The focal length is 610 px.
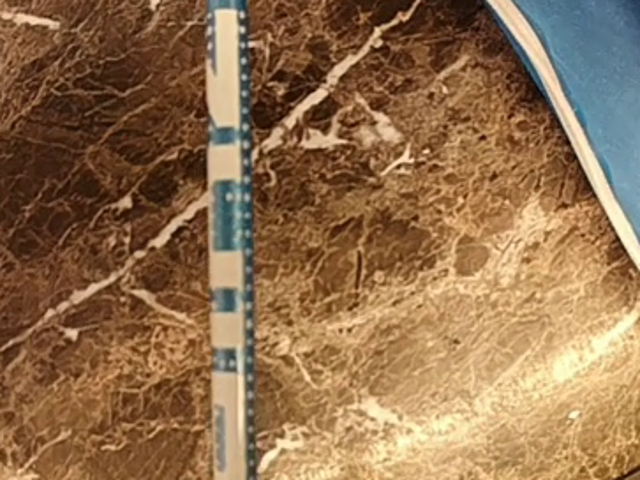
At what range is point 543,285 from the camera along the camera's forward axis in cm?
25.5

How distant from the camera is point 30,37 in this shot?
0.915 feet

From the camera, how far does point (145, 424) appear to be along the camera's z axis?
0.907 feet

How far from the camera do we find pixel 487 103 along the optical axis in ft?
0.838

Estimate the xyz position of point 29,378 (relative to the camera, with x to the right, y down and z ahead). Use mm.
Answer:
(-149, 74, 283)

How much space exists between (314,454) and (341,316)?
0.065m

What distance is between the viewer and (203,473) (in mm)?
274

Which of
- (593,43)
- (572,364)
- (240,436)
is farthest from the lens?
(572,364)

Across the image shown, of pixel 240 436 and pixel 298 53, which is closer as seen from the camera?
pixel 240 436

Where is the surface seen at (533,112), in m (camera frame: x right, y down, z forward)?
(0.095, -0.055, 0.253)

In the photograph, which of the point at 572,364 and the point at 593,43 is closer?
the point at 593,43

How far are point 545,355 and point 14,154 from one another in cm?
27.5

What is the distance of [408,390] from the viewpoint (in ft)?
0.861

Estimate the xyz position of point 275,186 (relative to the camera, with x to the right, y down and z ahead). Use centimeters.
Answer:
(-1.9, -2.4, 26.7)

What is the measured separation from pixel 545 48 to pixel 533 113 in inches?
1.57

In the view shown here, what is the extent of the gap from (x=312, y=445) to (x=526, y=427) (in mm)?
98

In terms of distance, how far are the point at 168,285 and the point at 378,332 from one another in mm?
98

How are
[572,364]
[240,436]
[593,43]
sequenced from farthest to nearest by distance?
[572,364], [593,43], [240,436]

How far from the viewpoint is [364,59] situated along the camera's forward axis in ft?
0.855

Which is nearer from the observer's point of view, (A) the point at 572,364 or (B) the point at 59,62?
(A) the point at 572,364

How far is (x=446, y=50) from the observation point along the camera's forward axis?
0.257 meters

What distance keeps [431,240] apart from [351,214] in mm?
36

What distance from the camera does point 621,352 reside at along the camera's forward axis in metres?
0.251
